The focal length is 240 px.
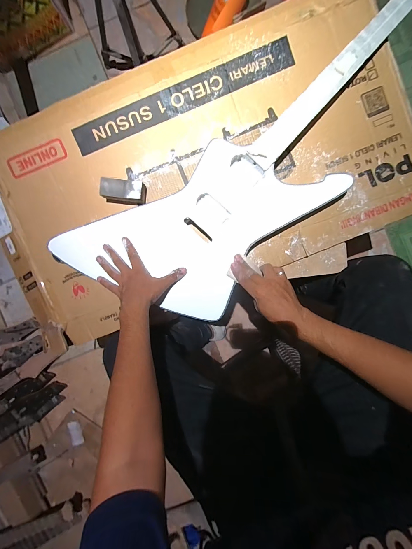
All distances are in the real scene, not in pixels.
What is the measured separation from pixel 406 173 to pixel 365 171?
9.0 centimetres

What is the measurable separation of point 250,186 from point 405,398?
0.442m

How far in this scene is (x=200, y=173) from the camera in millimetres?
498

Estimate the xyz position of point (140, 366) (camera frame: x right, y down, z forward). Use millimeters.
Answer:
(-94, 132, 340)

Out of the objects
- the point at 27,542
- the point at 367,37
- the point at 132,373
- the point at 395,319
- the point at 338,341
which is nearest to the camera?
the point at 132,373

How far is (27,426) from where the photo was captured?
0.964 m

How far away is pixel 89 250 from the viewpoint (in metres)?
0.507

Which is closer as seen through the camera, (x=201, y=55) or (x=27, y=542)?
(x=201, y=55)

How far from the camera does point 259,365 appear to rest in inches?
36.55

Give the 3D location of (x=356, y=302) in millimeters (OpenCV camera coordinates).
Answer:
(299, 56, 466)

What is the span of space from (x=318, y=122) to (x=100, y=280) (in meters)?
0.593

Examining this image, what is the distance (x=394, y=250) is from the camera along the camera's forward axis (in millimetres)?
936

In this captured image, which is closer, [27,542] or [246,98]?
[246,98]

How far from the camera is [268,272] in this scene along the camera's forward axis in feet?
1.539

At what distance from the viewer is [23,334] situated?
3.095 ft

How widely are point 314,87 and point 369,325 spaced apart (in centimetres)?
48.5

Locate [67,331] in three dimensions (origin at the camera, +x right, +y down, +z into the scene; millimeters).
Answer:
(-329, 135, 559)

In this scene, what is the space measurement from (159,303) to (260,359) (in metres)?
0.595

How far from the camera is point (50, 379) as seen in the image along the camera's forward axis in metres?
0.959

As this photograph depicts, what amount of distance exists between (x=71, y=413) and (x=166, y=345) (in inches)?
32.17

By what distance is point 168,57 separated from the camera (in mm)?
510

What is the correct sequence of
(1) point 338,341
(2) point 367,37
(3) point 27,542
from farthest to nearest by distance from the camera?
(3) point 27,542 > (2) point 367,37 > (1) point 338,341

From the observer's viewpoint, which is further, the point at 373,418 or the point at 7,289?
the point at 7,289
